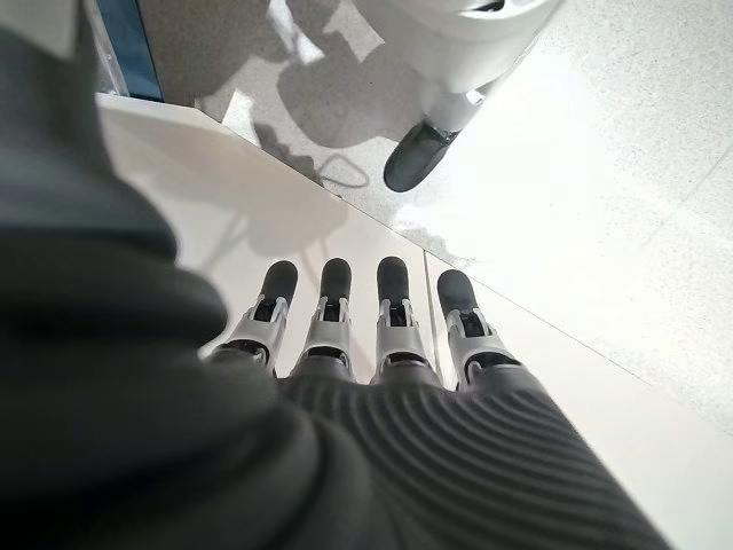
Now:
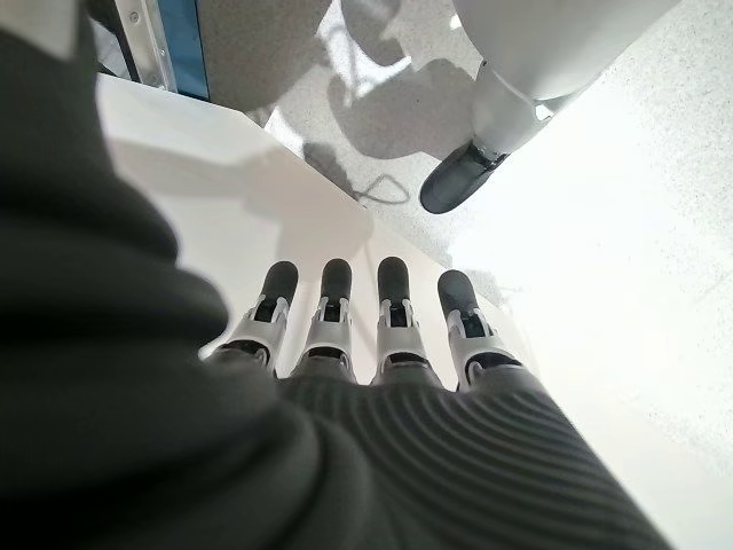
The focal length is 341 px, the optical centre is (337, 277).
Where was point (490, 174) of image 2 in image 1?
[446, 149]
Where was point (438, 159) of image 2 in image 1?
[396, 139]
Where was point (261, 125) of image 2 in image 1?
[219, 120]
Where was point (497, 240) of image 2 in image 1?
[459, 210]
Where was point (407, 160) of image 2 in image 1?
[367, 143]
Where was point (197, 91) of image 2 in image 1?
[149, 92]
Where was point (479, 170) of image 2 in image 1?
[436, 146]
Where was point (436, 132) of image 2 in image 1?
[392, 112]
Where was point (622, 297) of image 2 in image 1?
[575, 251]
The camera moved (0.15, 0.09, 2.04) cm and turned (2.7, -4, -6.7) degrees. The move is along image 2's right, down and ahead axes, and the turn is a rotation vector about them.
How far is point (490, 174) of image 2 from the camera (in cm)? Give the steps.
In image 1: (446, 149)
Lens distortion: small
With the camera's turn undone = (446, 149) rotated by (-2.7, 4, 6.7) degrees = (484, 179)
Shift in x = 484 - 490 = -6 px, too small to triangulate
Estimated depth ≈ 48.3 cm
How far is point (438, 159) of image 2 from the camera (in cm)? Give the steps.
In image 1: (396, 139)
Lens distortion: small
With the camera's turn undone = (396, 139) rotated by (-2.7, 4, 6.7) degrees = (434, 164)
Shift in y = 164 - 159 = 5 px, too small to triangulate
Estimated depth ≈ 50.9 cm
